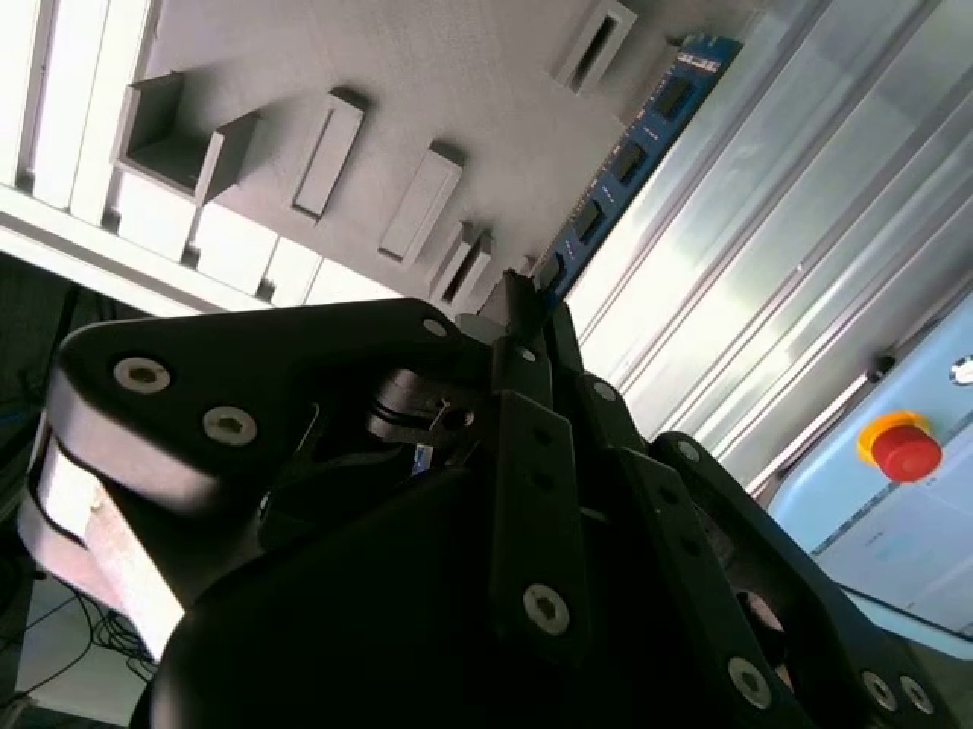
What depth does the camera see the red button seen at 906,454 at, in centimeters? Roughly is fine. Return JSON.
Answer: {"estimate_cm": 30}
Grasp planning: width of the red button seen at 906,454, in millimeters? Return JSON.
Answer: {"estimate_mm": 29}
